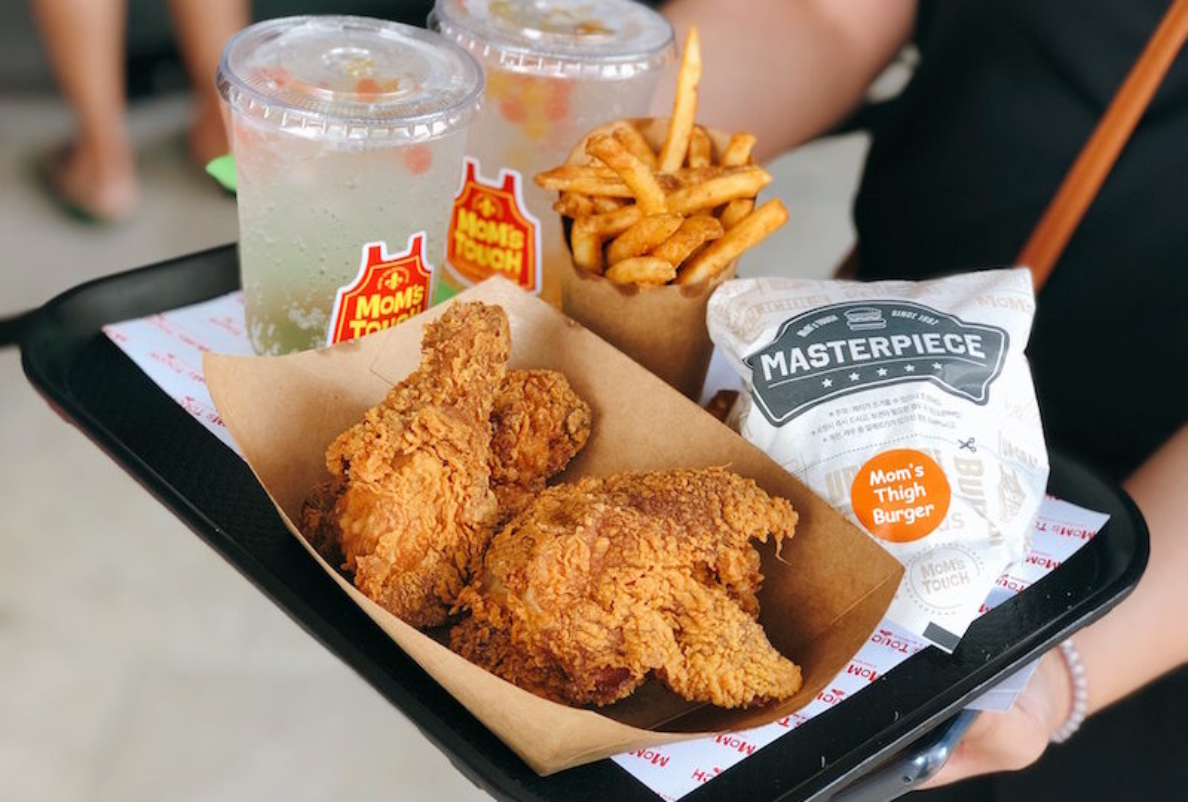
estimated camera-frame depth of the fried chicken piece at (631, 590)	0.603 m
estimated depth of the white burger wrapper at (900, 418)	0.651 m
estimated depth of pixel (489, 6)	0.785 m
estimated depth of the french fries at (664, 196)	0.690 m
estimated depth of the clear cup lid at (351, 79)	0.695 m
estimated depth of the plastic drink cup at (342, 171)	0.690 m
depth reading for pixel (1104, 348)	0.818 m
